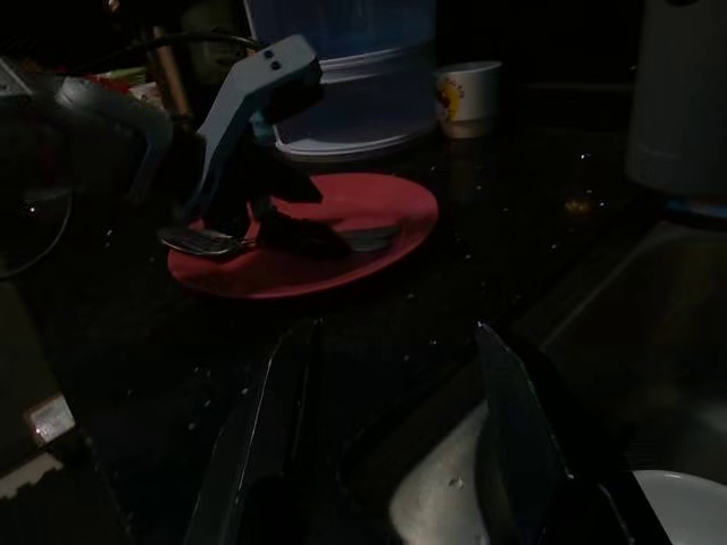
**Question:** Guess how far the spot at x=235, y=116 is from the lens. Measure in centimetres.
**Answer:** 28.7

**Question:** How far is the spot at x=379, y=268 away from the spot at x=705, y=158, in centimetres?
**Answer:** 27.4

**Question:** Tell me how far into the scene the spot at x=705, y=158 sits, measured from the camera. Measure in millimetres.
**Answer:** 355

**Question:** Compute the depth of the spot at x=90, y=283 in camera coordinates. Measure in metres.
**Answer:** 0.393

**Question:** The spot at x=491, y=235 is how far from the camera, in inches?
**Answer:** 14.3

